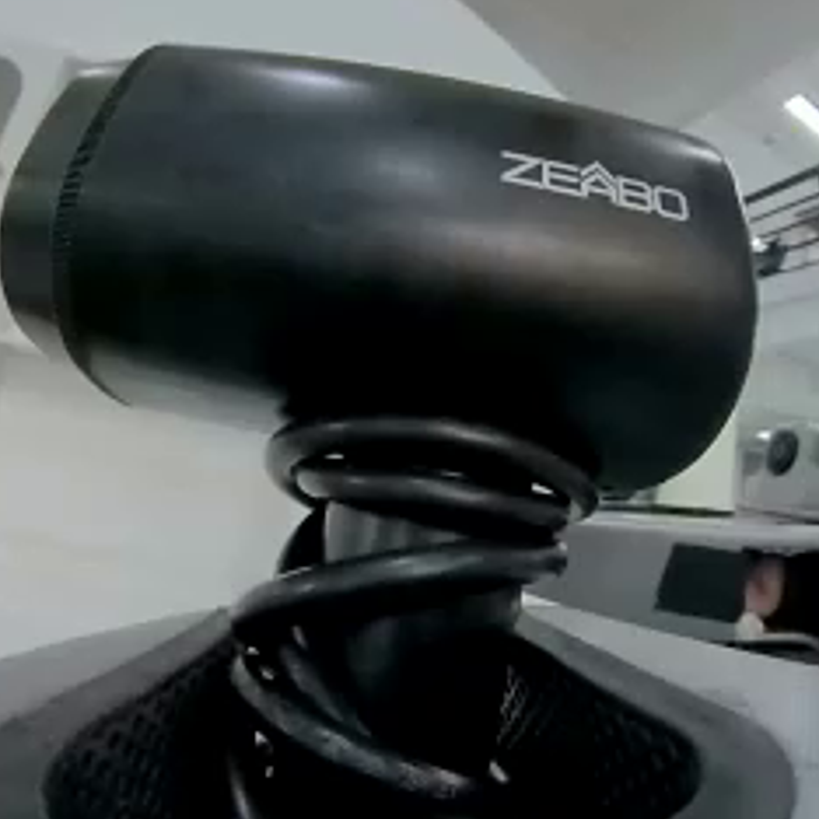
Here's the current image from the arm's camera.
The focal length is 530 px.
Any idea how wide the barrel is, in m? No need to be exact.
about 0.06m
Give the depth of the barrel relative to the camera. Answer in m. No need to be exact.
about 0.08m
